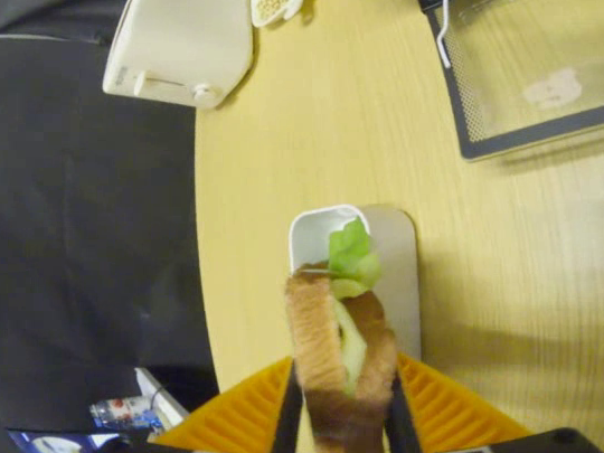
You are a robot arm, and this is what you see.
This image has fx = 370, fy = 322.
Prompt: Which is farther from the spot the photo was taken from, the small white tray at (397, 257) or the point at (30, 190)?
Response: Probably the point at (30, 190).

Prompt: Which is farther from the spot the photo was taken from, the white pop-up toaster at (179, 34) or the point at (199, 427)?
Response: Probably the white pop-up toaster at (179, 34).

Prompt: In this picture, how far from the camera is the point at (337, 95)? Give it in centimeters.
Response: Maybe 27.5 centimeters.

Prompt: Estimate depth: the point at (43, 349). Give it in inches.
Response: Roughly 28.7 inches.

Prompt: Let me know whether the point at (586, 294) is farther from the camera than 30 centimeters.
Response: no

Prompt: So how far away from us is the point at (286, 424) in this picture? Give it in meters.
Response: The depth is 0.099 meters.

